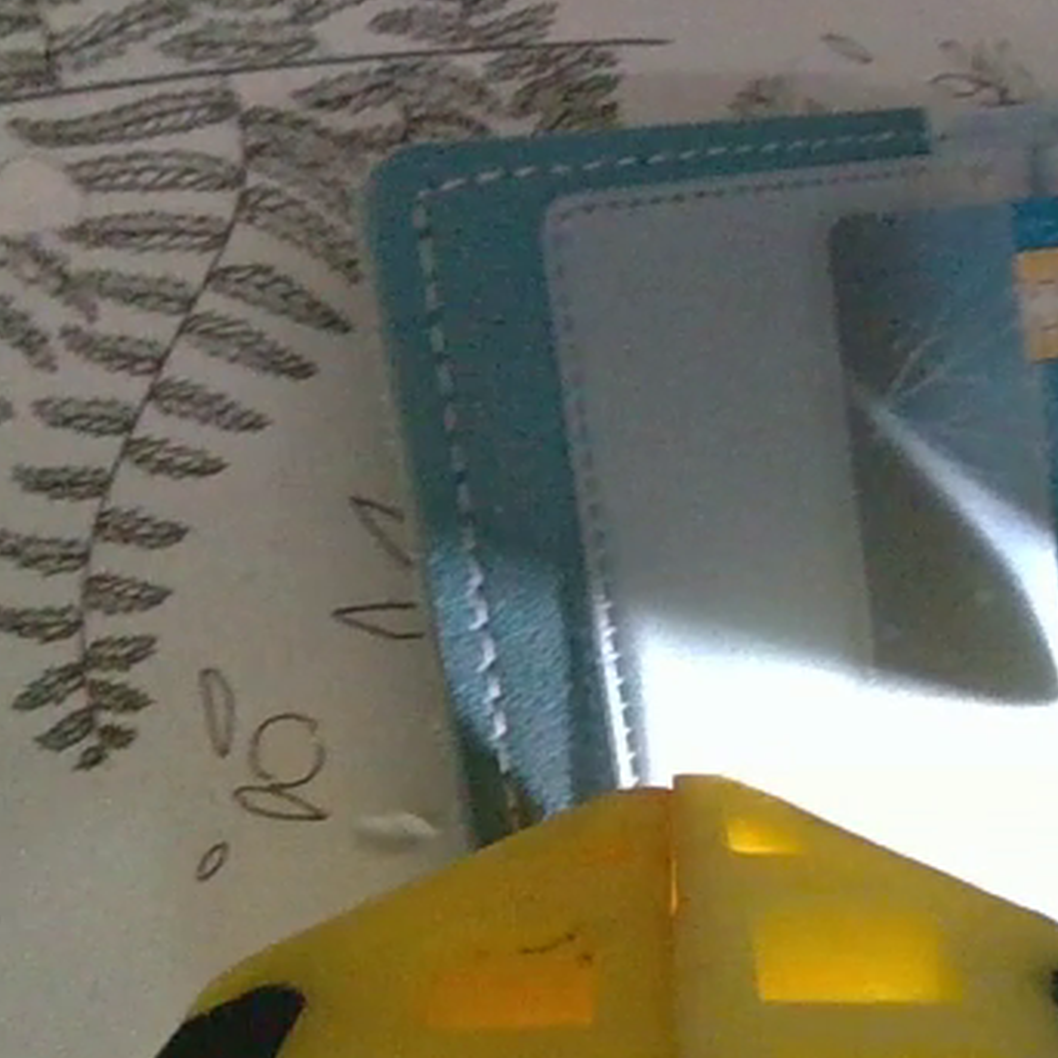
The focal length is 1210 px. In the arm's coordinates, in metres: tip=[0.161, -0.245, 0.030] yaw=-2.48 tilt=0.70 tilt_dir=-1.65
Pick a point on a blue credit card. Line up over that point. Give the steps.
Blue credit card: at (1028, 430)
Where the gripper would land: (582, 792)
Gap right in the picture ≈ 0.045 m
Gap up in the picture ≈ 0.032 m
Picture right, in the arm's axes = (cos(yaw), sin(yaw)) = (cos(-2.48), sin(-2.48)) = (-0.789, -0.614)
Picture up, in the arm's axes = (-sin(yaw), cos(yaw)) = (0.614, -0.789)
Move = gap right * picture right + gap up * picture up = 0.045 * (-0.789, -0.614) + 0.032 * (0.614, -0.789) = (-0.016, -0.053) m
Goal = tip + move = (0.161, -0.245) + (-0.016, -0.053) = (0.145, -0.298) m
Length of the move = sqrt((-0.016)^2 + (-0.053)^2) = 0.055 m
Lined up already (within 0.02 m)? 0.055 >= 0.02, so no
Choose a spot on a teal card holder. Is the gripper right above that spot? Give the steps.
Teal card holder: at (464, 467)
Where the gripper would land: (582, 792)
Gap right in the picture ≈ -0.013 m
Gap up in the picture ≈ 0.029 m
Picture right, in the arm's axes = (cos(yaw), sin(yaw)) = (cos(-2.48), sin(-2.48)) = (-0.789, -0.614)
Picture up, in the arm's axes = (-sin(yaw), cos(yaw)) = (0.614, -0.789)
Move = gap right * picture right + gap up * picture up = -0.013 * (-0.789, -0.614) + 0.029 * (0.614, -0.789) = (0.028, -0.015) m
Goal = tip + move = (0.161, -0.245) + (0.028, -0.015) = (0.189, -0.260) m
Length of the move = sqrt(0.028^2 + (-0.015)^2) = 0.032 m
Lined up (within 0.02 m)? 0.032 >= 0.02, so no
